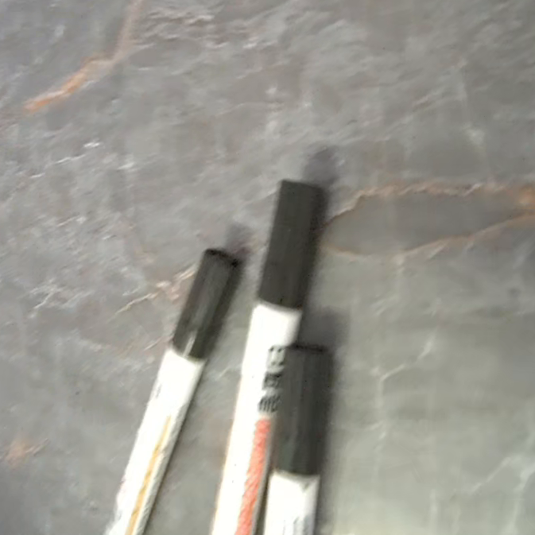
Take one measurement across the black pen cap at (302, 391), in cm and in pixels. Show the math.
Real span ≈ 3.4 cm
Edges: (296, 474), (306, 346)
Span in the image = √((306 − 296)² + (474 − 346)²) = 128 px
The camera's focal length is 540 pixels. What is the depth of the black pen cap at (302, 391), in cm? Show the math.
Distance = focal length × real span ÷ span in the image = 540 × 3.4 ÷ 128 = 14.3 cm
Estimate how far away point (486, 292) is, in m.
0.127
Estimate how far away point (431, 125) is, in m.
0.134
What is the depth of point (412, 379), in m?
0.140
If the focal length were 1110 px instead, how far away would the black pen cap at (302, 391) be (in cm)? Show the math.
Distance = focal length × real span ÷ span in the image = 1110 × 3.4 ÷ 128 = 29.5 cm
